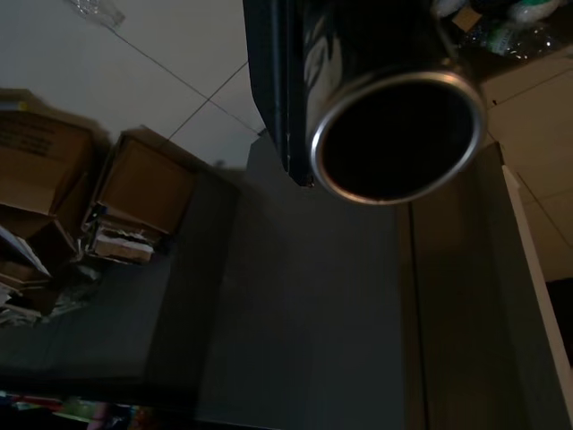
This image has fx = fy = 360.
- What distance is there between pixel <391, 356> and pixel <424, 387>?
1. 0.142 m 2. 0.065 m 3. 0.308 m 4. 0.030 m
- 2
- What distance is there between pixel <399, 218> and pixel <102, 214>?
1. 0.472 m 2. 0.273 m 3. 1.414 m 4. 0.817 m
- 4
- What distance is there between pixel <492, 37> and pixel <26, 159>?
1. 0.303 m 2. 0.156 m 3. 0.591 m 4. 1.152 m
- 4
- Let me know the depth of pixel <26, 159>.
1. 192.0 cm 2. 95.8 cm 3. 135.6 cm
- 2
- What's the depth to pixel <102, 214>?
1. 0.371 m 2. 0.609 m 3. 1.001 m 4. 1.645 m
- 3
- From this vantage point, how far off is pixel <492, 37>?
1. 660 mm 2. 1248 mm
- 1
